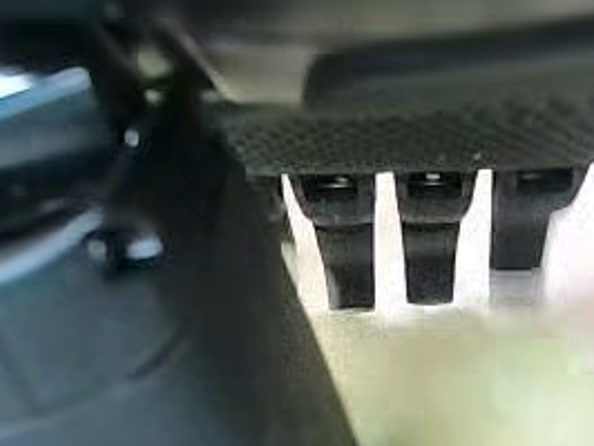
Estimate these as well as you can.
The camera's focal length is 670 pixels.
Q: Where along the depth axis is the spot at pixel 570,148, counting from the camera? Tell me briefly.
A: 7.9 cm.
Q: Give me the depth of the spot at pixel 443,27. Tell me briefly.
A: It's roughly 5.6 cm from the lens.
Q: Please report the distance between the lens and the spot at pixel 412,154. Tell me briefly.
A: 8.3 cm.
